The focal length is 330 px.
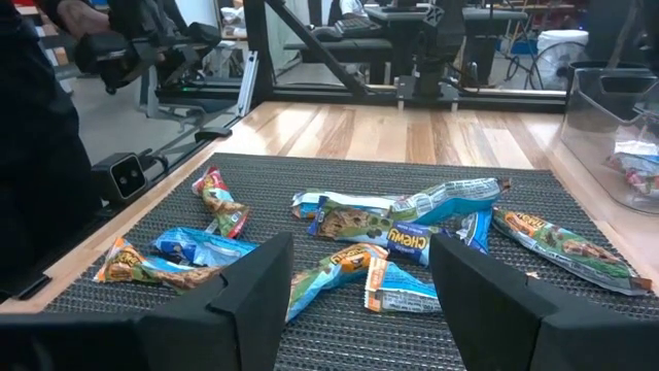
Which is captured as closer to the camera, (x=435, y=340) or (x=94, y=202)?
(x=435, y=340)

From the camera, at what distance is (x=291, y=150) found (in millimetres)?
525

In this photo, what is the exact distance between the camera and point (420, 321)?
9.61 inches

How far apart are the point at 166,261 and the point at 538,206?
0.388 metres

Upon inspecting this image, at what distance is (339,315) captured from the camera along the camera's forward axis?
250mm

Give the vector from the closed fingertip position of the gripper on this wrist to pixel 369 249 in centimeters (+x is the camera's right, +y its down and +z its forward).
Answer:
(2.2, 3.4, 17.6)

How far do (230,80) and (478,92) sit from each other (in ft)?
1.948

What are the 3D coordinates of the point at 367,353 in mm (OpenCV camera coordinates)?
(25, 111, 224)

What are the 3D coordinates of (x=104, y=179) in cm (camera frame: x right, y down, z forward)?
(-25.3, -0.8, 37.3)

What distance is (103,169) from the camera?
369 mm

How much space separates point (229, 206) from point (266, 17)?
514mm

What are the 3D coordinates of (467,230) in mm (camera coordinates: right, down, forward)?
(123, 38, 299)

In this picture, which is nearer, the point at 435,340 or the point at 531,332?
the point at 531,332

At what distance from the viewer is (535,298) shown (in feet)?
0.212

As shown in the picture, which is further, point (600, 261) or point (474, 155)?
point (474, 155)

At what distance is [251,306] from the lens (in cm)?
6.7

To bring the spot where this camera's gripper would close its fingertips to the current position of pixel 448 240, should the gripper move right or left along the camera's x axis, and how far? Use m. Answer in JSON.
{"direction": "right", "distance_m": 0.024}

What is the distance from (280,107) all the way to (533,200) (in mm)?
526

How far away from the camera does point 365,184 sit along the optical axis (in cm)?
42.4

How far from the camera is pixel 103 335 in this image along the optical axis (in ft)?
0.116

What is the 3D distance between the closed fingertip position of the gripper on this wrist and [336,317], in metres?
0.160

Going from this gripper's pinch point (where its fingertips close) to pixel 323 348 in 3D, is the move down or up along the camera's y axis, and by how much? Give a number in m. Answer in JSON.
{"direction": "down", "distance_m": 0.091}

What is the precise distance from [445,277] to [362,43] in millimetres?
1082

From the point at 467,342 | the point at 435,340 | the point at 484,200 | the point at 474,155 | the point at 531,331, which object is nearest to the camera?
the point at 531,331

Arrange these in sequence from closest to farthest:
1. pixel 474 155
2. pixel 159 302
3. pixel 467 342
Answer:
pixel 467 342, pixel 159 302, pixel 474 155

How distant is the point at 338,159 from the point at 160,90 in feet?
1.932

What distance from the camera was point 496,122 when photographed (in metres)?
0.632
